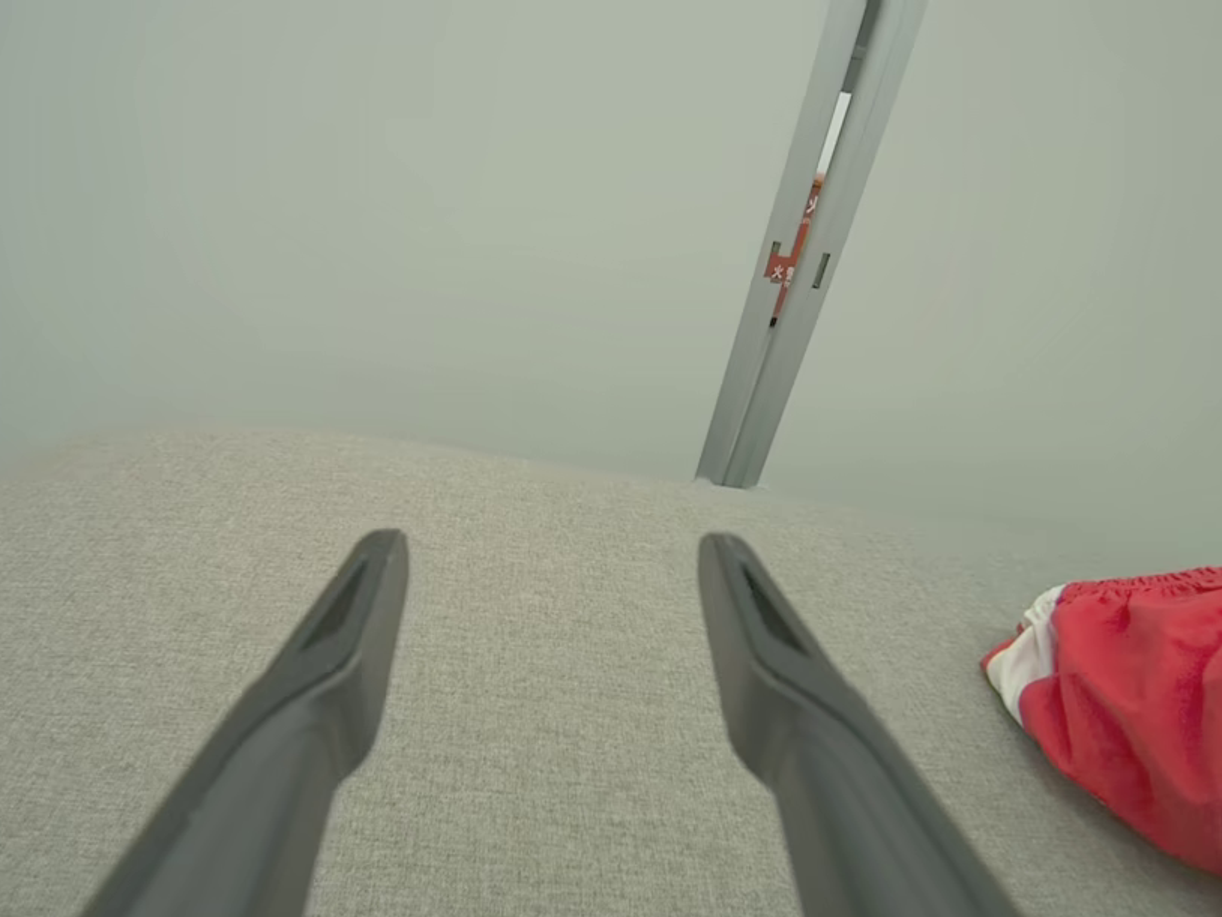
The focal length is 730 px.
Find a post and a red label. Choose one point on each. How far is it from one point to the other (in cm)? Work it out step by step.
Post: at (763, 390), depth ≈ 78.9 cm
Red label: at (779, 266), depth ≈ 72.5 cm
Difference in the image plane ≈ 11.4 cm
Depth difference = 78.9 - 72.5 = 6.4 cm
Distance = sqrt(difference in the image plane^2 + depth difference^2) = sqrt(11.4^2 + 6.4^2) = 13.1 cm
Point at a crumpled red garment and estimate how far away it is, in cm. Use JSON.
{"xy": [1219, 719], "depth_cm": 24.1}
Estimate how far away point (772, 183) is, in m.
0.689
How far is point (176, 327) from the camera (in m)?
0.765
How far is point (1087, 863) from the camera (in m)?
0.262
